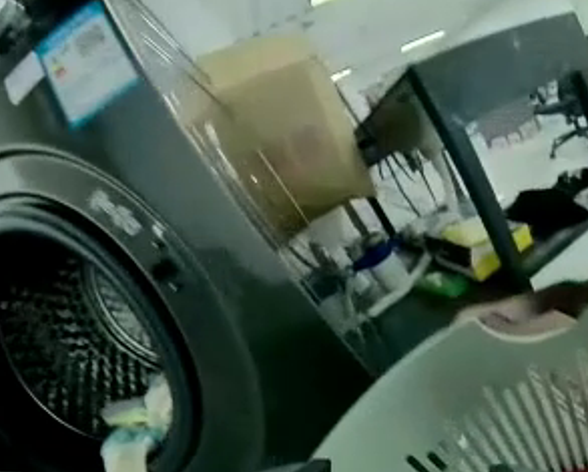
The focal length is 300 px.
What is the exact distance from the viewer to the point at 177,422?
30.0 cm

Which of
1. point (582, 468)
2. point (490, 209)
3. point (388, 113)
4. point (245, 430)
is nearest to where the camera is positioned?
point (582, 468)

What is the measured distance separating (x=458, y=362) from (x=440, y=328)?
0.541 meters

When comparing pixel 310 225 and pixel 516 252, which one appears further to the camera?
pixel 310 225

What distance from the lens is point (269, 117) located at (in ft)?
2.770

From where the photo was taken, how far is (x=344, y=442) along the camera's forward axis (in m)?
0.150

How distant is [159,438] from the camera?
343 millimetres

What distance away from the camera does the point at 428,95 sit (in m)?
0.486

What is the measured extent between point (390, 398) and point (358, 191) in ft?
2.547

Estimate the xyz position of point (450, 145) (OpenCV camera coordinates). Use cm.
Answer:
(27.2, -18.1, 51.5)

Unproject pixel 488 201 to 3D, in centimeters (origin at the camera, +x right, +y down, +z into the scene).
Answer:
(36.7, -8.5, 51.7)

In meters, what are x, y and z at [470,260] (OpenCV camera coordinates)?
(0.389, 0.040, 0.603)

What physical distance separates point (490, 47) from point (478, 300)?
553 millimetres

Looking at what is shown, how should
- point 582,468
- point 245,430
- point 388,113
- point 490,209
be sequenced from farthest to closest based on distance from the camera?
point 388,113 > point 490,209 > point 245,430 > point 582,468

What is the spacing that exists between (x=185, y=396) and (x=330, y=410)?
145mm

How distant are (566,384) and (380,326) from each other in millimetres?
727

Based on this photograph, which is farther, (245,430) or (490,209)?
(490,209)

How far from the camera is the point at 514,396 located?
15.5 cm

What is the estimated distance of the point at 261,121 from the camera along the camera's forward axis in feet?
2.775

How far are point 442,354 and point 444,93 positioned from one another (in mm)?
483

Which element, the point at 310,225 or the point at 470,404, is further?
the point at 310,225

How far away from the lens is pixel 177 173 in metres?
0.251

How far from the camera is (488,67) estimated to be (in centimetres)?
47.2
